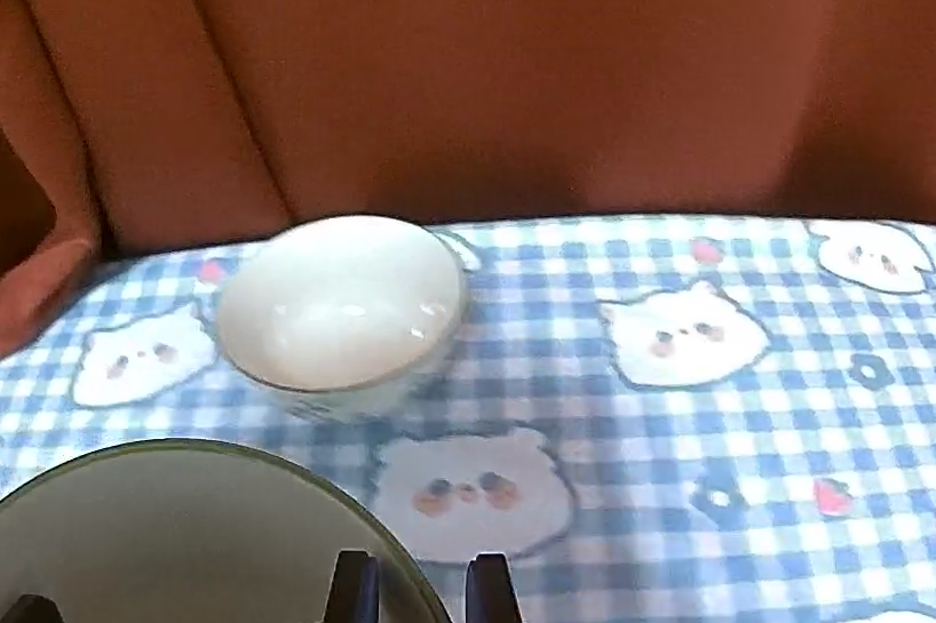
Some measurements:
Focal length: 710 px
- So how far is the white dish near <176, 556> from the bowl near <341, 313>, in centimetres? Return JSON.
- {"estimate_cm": 26}
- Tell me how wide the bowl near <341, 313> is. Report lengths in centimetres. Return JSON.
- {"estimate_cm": 12}
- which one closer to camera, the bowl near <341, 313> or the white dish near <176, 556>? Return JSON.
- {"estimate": "white dish"}
